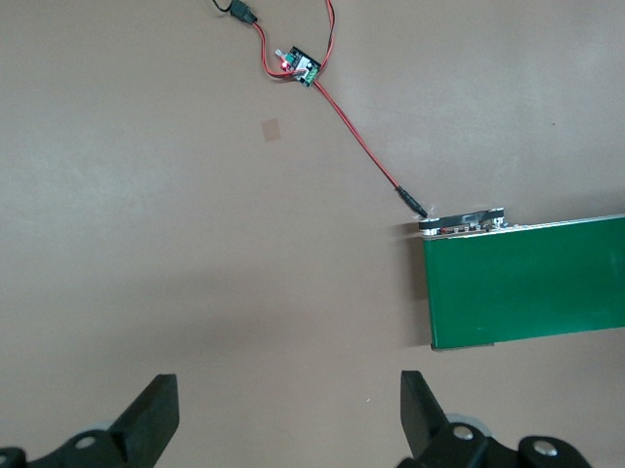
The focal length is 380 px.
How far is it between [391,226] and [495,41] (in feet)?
0.97

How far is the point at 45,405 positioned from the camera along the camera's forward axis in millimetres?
604

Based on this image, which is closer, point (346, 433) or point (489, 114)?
point (489, 114)

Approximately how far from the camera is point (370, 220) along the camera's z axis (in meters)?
0.56

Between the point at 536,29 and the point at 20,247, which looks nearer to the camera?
the point at 536,29

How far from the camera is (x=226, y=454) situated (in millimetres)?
607

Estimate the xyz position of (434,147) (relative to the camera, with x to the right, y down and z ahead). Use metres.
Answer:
(0.170, -0.130, 0.542)

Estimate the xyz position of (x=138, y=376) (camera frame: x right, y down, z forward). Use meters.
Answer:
(-0.281, 0.220, 0.595)

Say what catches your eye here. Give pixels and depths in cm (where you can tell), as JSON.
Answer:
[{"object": "small circuit board", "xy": [302, 67], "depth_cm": 52.2}, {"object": "red wire", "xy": [374, 159]}]

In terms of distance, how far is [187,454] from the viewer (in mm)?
609

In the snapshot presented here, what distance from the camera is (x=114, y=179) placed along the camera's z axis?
21.98 inches

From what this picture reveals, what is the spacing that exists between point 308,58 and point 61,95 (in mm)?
362

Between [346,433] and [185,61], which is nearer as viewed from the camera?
[185,61]

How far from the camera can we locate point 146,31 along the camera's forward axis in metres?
0.53

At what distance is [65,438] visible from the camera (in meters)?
0.61

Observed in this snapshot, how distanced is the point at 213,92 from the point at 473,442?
21.49 inches

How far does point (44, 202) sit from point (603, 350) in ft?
2.88

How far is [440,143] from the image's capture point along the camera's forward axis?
0.54m
